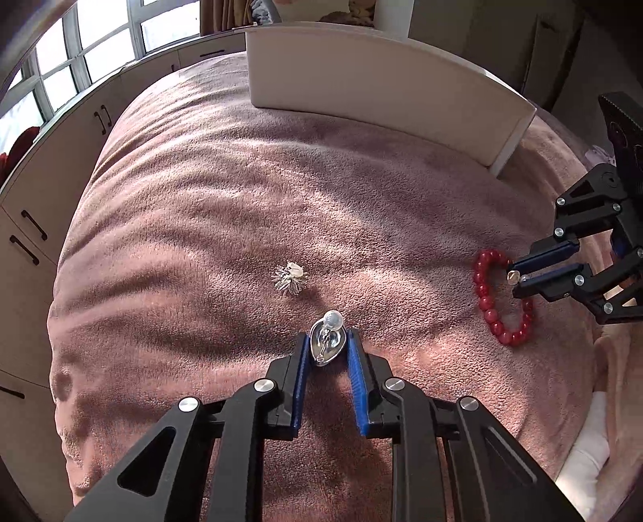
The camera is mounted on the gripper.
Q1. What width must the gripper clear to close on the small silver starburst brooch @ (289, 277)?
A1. ~1.9 centimeters

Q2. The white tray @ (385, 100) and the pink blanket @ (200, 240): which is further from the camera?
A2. the white tray

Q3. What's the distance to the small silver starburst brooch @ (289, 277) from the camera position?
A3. ~13.8 centimeters

